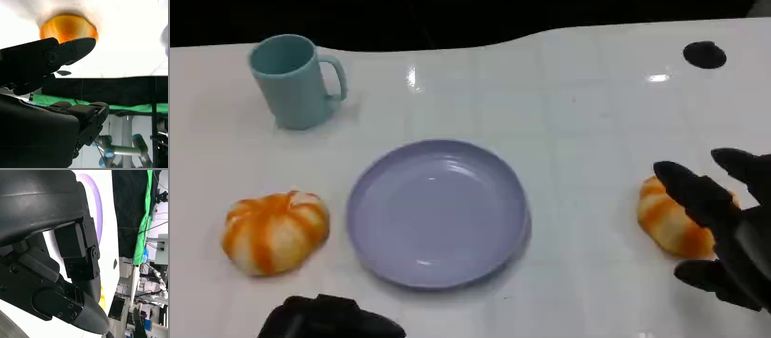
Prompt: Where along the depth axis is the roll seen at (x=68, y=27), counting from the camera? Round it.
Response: 0.22 m

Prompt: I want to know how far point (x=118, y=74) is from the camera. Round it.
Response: 0.51 m

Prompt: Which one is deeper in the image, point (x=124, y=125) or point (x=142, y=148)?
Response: point (x=124, y=125)

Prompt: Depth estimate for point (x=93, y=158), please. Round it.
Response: 1.59 m

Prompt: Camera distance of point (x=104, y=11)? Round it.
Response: 0.20 m

